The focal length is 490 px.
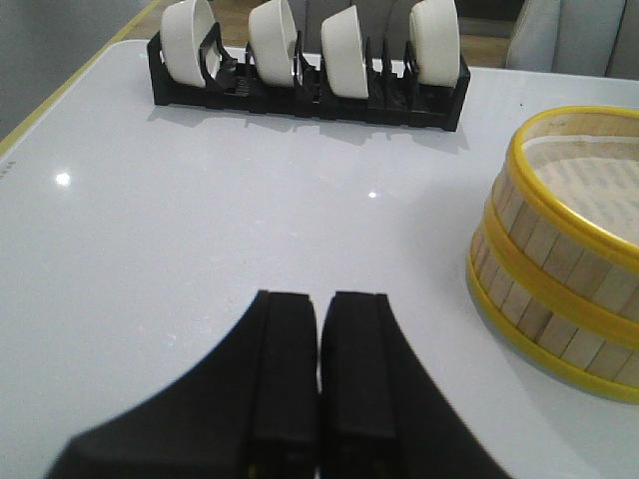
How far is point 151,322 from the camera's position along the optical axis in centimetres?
37.9

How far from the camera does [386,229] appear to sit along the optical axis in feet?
1.599

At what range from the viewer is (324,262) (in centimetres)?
44.2

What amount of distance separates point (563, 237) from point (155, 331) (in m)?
0.296

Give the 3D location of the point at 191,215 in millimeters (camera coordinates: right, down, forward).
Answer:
(-127, -2, 480)

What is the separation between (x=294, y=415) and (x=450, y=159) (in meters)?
0.557

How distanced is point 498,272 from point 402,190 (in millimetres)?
180

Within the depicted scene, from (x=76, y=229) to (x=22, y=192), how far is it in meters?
0.087

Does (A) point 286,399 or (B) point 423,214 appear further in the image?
(B) point 423,214

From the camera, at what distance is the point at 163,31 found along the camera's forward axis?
1.969 feet

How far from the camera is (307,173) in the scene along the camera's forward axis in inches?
21.80

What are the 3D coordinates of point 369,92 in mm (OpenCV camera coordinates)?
(67, -170, 664)

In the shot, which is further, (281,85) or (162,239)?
(281,85)

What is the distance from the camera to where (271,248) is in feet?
1.480

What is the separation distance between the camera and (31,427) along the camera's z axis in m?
0.311

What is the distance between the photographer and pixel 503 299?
0.386 meters

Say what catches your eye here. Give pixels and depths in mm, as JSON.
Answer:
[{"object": "black rack", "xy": [301, 95], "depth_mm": 640}]

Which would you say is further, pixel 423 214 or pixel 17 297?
pixel 423 214
